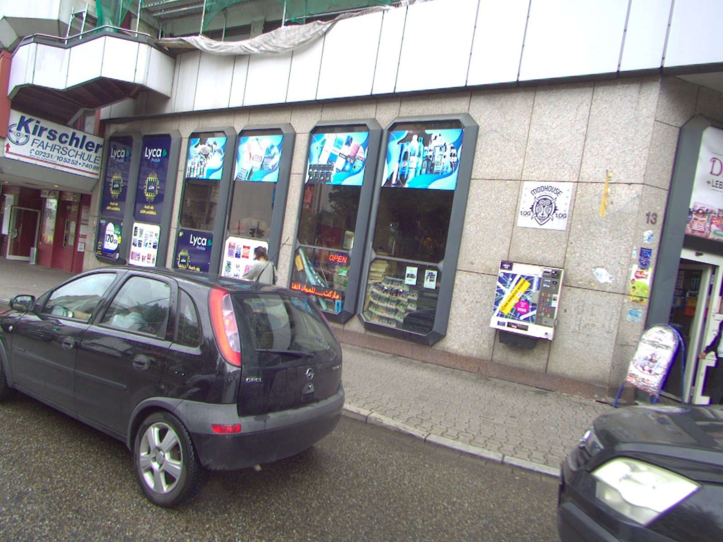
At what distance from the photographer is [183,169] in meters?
11.9

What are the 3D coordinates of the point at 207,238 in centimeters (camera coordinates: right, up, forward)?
(-383, 78, 1091)

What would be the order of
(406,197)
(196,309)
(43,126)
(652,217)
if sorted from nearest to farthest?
1. (196,309)
2. (652,217)
3. (43,126)
4. (406,197)

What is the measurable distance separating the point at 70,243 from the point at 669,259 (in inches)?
719

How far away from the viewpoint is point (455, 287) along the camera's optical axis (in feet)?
25.2

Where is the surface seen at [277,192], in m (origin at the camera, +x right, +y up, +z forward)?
(-2.20, 1.96, 11.56)

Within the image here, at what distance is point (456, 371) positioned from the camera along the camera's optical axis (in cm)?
745

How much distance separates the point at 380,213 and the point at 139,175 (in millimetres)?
8014

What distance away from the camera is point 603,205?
262 inches

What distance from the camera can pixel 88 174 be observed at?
45.0ft

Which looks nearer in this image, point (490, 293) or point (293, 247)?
point (490, 293)

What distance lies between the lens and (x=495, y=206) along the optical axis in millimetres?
7455

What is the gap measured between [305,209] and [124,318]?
6294 millimetres

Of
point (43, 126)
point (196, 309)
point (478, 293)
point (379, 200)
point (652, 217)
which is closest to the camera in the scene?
point (196, 309)

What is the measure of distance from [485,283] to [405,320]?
1.53 m

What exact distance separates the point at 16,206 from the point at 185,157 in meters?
10.8

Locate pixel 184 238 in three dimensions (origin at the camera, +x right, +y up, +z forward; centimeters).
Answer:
(-460, 81, 1136)

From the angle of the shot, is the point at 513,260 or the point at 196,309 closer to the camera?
the point at 196,309

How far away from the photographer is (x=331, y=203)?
410 inches

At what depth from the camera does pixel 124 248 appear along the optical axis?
42.1 ft

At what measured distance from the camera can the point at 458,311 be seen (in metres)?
7.66

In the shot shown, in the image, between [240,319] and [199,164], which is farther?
[199,164]

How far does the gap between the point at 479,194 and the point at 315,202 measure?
3704 mm
